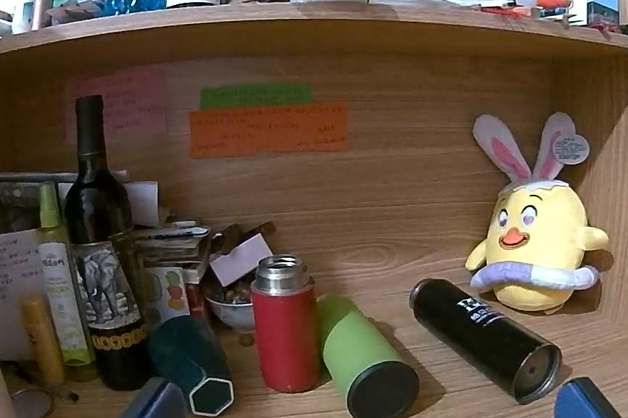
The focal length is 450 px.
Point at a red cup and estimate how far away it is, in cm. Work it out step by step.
Location: (286, 327)
Opposite edges: (254, 326), (317, 321)
Size in the image = sqrt((317 - 254)**2 + (326 - 321)**2) = 63 px
Physical size ~ 5.8 cm
Distance = focal length * physical size / size in the image = 450 * 5.8 / 63 = 41.4 cm
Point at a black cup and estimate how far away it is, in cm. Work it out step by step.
Location: (482, 341)
Opposite edges: (467, 363), (501, 313)
Size in the image = sqrt((501 - 467)**2 + (363 - 313)**2) = 60 px
Physical size ~ 6.1 cm
Distance = focal length * physical size / size in the image = 450 * 6.1 / 60 = 45.8 cm
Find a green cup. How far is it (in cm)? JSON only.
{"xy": [362, 356], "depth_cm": 37.0}
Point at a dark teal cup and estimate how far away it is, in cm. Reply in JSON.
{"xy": [193, 366], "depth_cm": 36.1}
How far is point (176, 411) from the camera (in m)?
0.10
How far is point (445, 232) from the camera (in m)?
0.65
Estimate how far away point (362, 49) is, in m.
0.51
